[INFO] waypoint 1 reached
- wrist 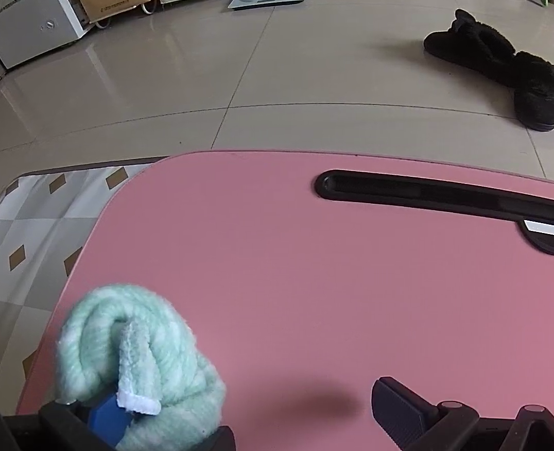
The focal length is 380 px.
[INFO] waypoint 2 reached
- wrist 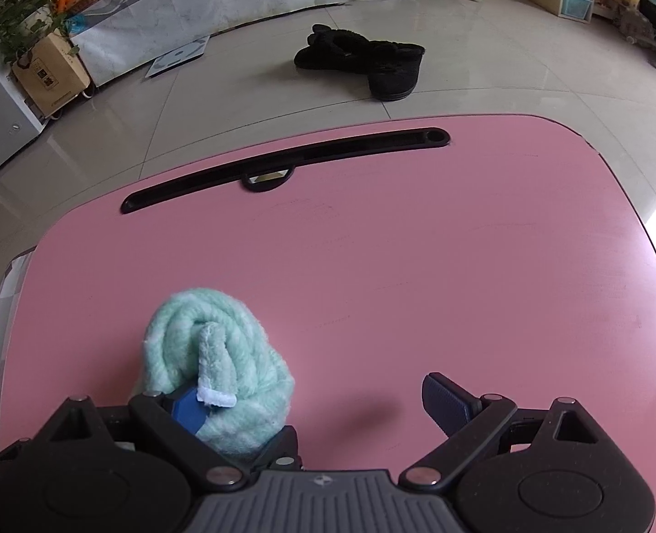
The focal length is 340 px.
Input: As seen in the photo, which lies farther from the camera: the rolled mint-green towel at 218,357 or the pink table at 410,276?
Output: The pink table.
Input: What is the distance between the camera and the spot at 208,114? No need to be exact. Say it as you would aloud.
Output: Eighty centimetres.
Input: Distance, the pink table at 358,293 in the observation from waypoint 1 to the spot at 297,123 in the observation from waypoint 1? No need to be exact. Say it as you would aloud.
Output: Fifty-six centimetres.
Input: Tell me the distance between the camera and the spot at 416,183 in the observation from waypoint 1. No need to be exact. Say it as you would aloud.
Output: Twenty-two centimetres.
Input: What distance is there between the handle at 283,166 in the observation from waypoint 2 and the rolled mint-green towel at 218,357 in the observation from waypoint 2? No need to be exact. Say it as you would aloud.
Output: Eighteen centimetres.
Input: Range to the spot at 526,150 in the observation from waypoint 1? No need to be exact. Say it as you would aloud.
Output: Fifty-eight centimetres.
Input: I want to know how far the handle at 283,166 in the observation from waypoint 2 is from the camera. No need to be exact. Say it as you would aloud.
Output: Twenty-six centimetres.
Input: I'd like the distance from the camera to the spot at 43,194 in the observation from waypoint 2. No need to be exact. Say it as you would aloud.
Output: Eighty-three centimetres.
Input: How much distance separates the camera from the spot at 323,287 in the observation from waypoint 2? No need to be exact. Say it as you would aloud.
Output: Twenty centimetres.
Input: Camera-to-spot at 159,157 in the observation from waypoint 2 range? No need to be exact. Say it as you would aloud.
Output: Seventy-five centimetres.
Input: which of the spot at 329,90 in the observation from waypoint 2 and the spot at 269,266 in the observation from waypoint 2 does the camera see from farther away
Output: The spot at 329,90 in the observation from waypoint 2.
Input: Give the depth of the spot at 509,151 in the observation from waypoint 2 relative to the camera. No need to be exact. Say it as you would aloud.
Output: Twenty-three centimetres.
